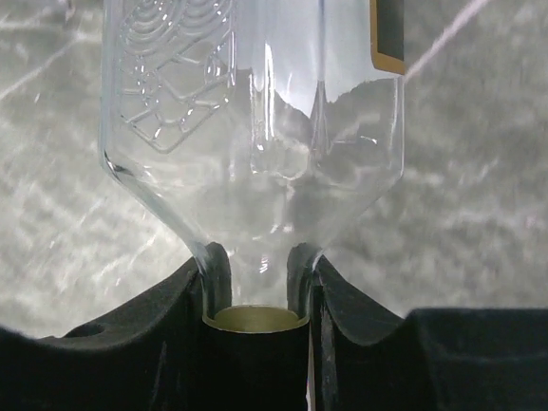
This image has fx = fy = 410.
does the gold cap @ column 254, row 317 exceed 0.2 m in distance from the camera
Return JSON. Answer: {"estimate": false}
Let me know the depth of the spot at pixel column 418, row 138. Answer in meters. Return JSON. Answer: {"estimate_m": 0.181}
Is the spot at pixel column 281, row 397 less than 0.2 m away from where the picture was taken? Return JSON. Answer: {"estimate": true}
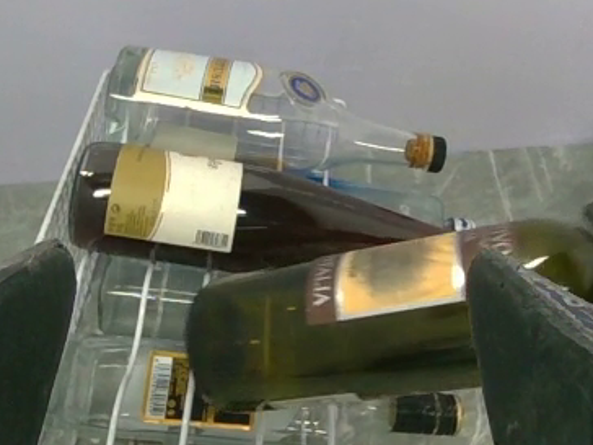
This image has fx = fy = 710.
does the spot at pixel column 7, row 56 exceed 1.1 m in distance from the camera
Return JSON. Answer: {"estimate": false}
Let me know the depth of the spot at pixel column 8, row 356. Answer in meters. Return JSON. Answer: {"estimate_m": 0.116}
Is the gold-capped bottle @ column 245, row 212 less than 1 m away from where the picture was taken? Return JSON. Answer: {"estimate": true}
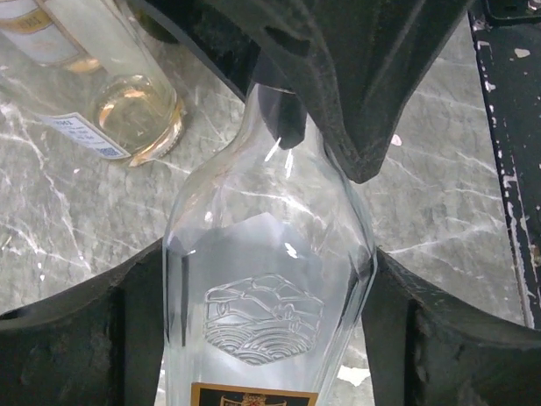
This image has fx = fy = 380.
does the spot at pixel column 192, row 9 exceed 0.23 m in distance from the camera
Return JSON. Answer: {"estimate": false}
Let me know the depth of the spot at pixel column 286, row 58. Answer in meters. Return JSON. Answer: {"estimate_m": 0.071}
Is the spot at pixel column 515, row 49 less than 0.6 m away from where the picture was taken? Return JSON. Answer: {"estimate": true}
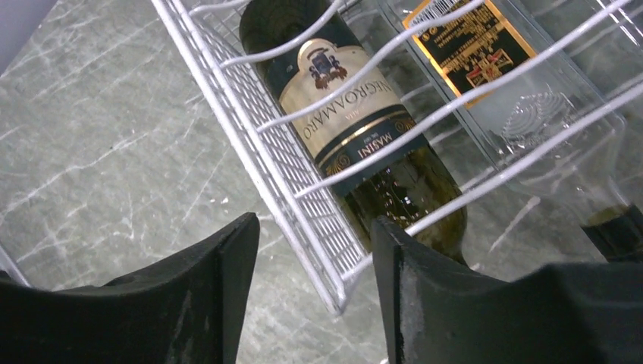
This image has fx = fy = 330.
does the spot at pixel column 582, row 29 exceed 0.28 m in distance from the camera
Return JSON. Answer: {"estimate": false}
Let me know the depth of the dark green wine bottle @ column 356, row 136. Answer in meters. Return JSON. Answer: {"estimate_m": 0.197}
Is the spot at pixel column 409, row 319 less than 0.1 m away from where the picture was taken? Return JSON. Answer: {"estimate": true}
